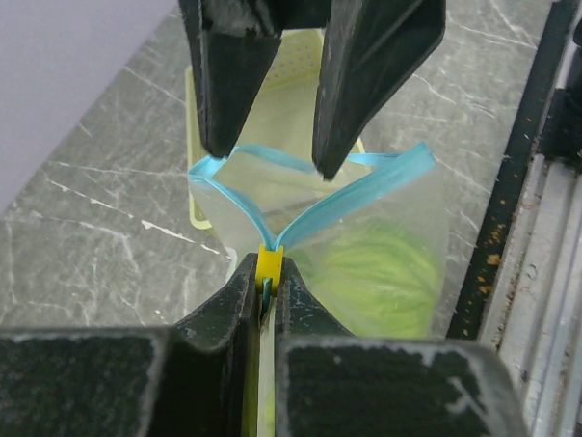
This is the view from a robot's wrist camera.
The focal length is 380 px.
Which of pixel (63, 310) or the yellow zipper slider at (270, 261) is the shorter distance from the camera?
the yellow zipper slider at (270, 261)
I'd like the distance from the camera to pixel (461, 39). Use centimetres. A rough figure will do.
58cm
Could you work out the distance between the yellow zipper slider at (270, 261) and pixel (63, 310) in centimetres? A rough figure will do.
51cm
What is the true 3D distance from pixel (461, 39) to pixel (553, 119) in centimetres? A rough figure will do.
20cm
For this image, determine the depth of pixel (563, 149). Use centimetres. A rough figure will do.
45cm
